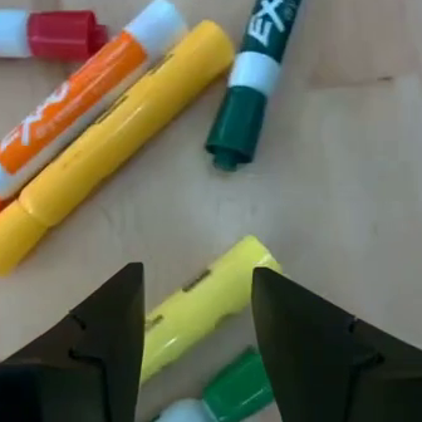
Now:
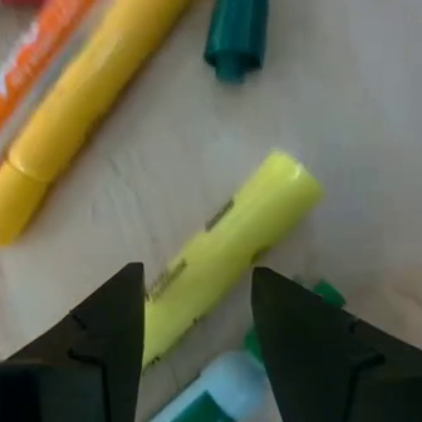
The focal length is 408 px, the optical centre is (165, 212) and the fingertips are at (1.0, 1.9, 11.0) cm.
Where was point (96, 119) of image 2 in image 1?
[103, 178]
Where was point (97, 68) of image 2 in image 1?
[113, 136]
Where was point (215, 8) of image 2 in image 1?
[221, 107]
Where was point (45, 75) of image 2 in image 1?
[66, 132]
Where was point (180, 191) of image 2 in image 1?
[164, 252]
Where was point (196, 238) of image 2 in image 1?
[174, 296]
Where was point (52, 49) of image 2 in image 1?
[76, 111]
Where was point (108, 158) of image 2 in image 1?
[106, 214]
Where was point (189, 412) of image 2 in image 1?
out of view
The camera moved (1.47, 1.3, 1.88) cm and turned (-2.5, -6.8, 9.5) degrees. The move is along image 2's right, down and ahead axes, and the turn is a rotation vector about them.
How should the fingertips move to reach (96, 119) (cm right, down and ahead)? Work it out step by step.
In image 1: (103, 178)
Lens distortion: small
With the camera's turn undone = (103, 178) rotated by (2.5, 6.8, -9.5) degrees = (145, 167)
Shift in x = 145 − 96 = 49 px
Pixels from centre = 145 − 165 = -20 px
Depth = (focal length × move right − pixels from centre × move ahead) ÷ shift = (408 × 1.47 − (-20) × 1.88) ÷ 49 = (599.76 − (-37.6)) ÷ 49 = 637.36 ÷ 49 = 13.0 cm
Right of the camera = (x − centre x) × depth ÷ focal length = (96 − 165) × 13.0 ÷ 408 = -2.2 cm
Down from the camera = (y − centre y) × depth ÷ focal length = (119 − 212) × 13.0 ÷ 408 = -3.0 cm
From the fingertips = (right, down, depth) − fingertips = (-2.2, -3.0, 13.0) − (1.0, 1.9, 11.0) = (-3.2, -4.9, 2.0) cm
Is that point where the fingertips would close? no
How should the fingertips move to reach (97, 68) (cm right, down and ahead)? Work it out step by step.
In image 1: (113, 136)
Lens distortion: small
With the camera's turn undone = (113, 136) rotated by (2.5, 6.8, -9.5) degrees = (148, 124)
Shift in y = 124 − 68 = 56 px
Pixels from centre = 124 − 212 = -88 px
Depth = (focal length × move down − pixels from centre × move ahead) ÷ shift = (408 × 1.3 − (-88) × 1.88) ÷ 56 = (530.4 − (-165.44)) ÷ 56 = 695.84 ÷ 56 = 12.4 cm
Right of the camera = (x − centre x) × depth ÷ focal length = (97 − 165) × 12.4 ÷ 408 = -2.1 cm
Down from the camera = (y − centre y) × depth ÷ focal length = (68 − 212) × 12.4 ÷ 408 = -4.4 cm
From the fingertips = (right, down, depth) − fingertips = (-2.1, -4.4, 12.4) − (1.0, 1.9, 11.0) = (-3.1, -6.3, 1.4) cm
Is that point where the fingertips would close? no
